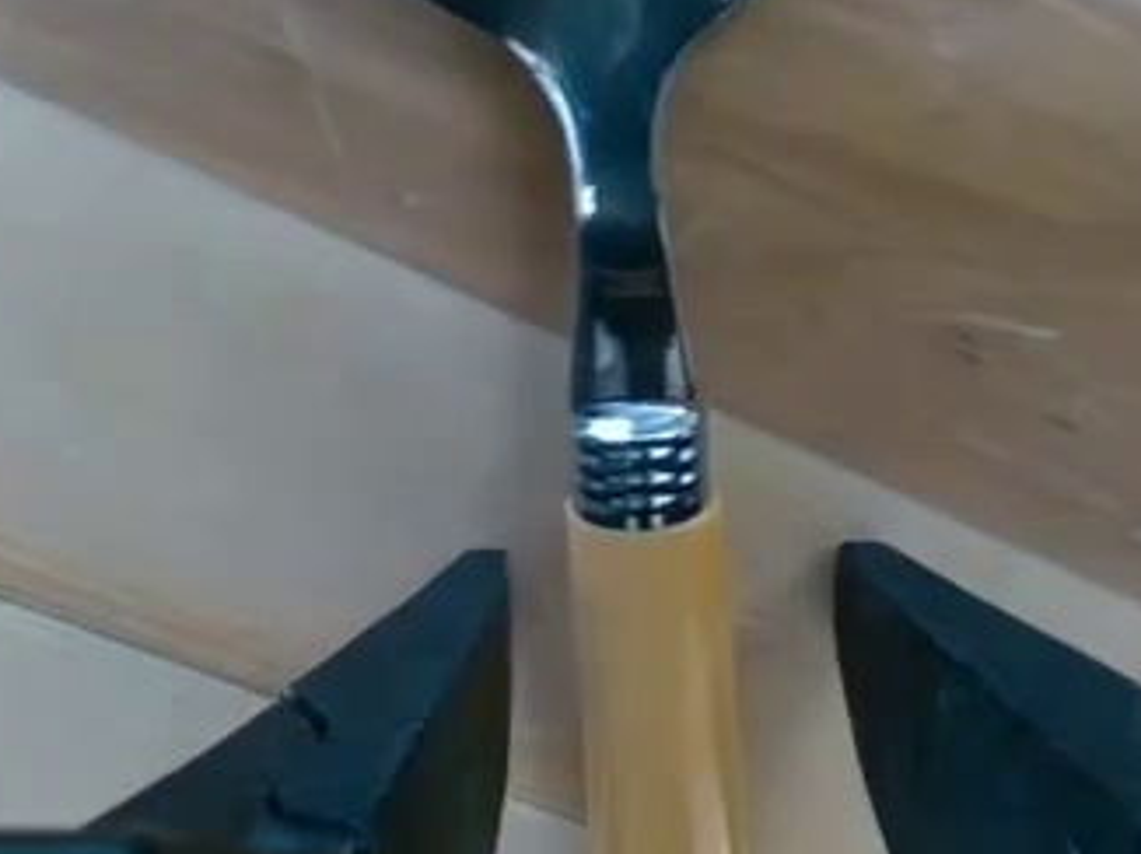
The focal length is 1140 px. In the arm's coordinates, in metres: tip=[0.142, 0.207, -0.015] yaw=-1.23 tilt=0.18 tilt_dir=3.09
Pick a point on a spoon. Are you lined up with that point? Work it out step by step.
Spoon: at (617, 292)
Spot straight below the gripper: (695, 592)
Error right in the picture: about -0.007 m
Error up in the picture: about 0.033 m
Picture right, in the arm's axes = (cos(yaw), sin(yaw)) = (cos(-1.23), sin(-1.23)) = (0.334, -0.942)
Picture up, in the arm's axes = (-sin(yaw), cos(yaw)) = (0.942, 0.334)
Move = error right * picture right + error up * picture up = -0.007 * (0.334, -0.942) + 0.033 * (0.942, 0.334) = (0.029, 0.018) m
Goal = tip + move = (0.142, 0.207) + (0.029, 0.018) = (0.171, 0.225) m
Length of the move = sqrt(0.029^2 + 0.018^2) = 0.034 m
Lined up (within 0.02 m)? 0.034 >= 0.02, so no
